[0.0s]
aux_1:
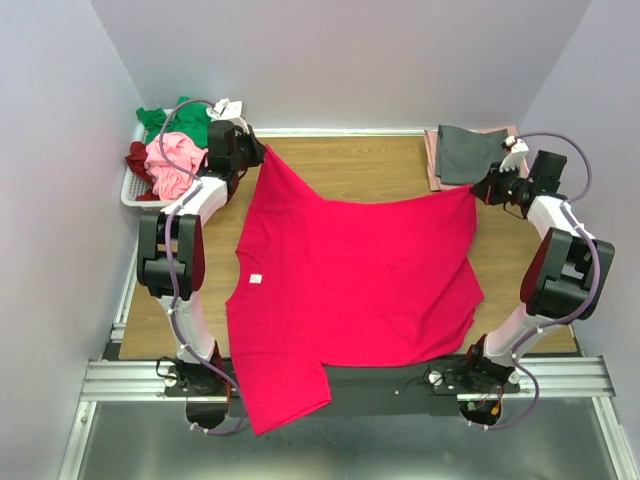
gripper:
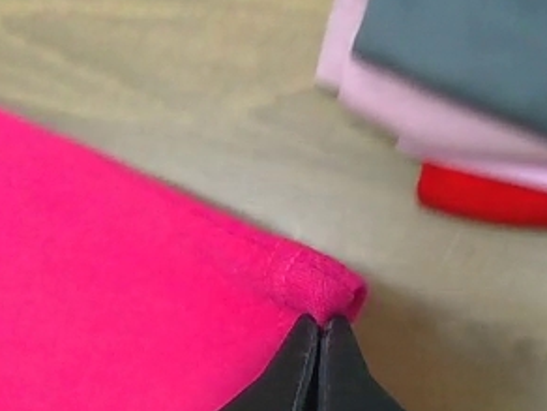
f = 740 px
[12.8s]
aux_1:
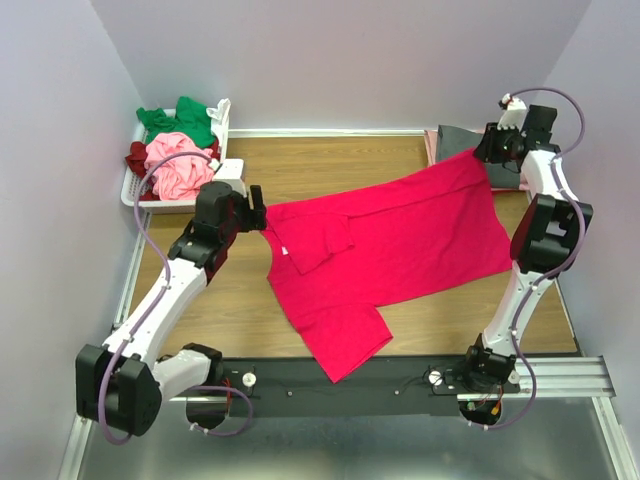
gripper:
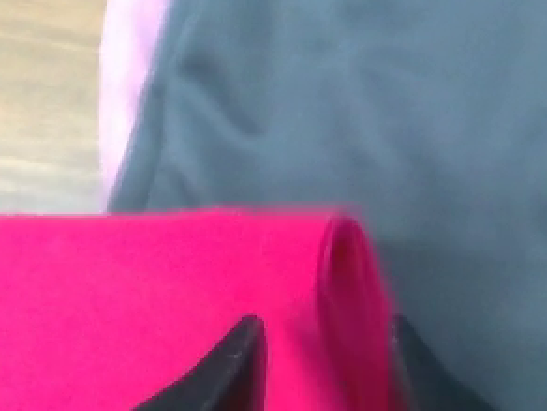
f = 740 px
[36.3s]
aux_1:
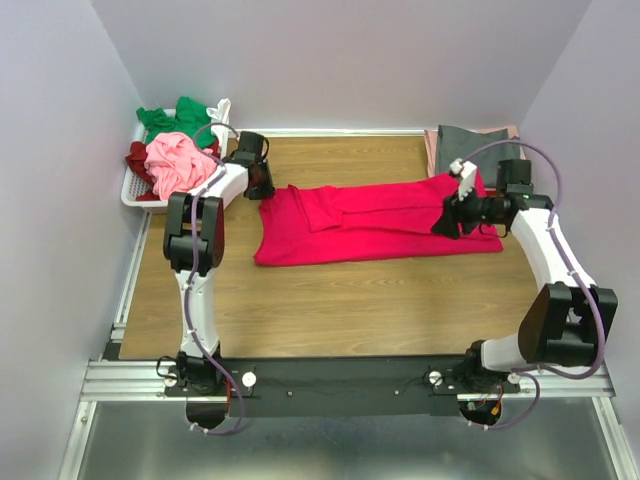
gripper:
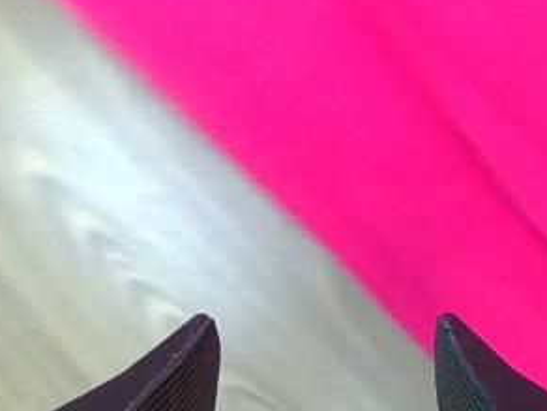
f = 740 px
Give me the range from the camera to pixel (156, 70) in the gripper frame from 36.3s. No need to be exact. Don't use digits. Three hundred seventeen millimetres.
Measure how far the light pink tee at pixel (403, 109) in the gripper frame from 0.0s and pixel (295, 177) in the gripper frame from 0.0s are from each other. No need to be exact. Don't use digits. Fifty-eight millimetres.
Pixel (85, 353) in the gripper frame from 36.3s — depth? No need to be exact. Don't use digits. Three hundred twenty-three millimetres.
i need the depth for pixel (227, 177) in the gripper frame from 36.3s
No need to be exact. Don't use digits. Three hundred eight millimetres.
